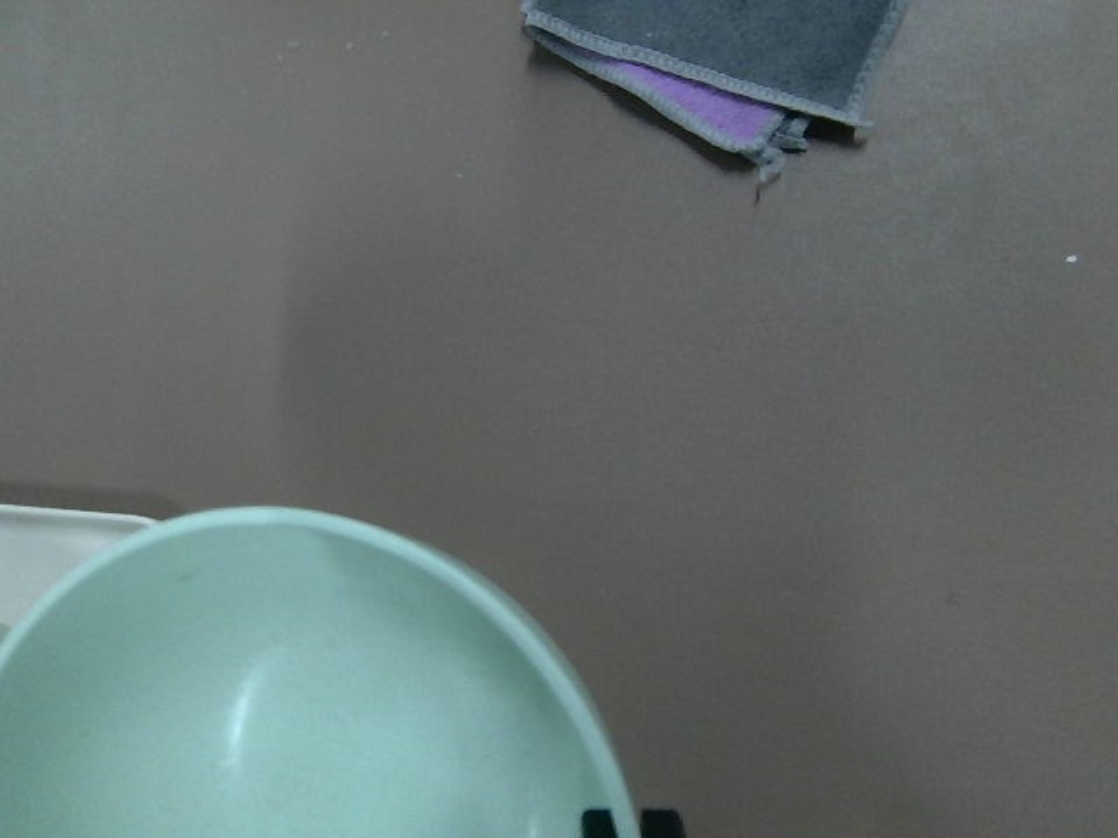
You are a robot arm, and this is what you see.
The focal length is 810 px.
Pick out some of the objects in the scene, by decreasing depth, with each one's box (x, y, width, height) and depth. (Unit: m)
- white tray: [0, 505, 154, 130]; 0.369 m
- gray cloth: [524, 0, 384, 126]; 0.292 m

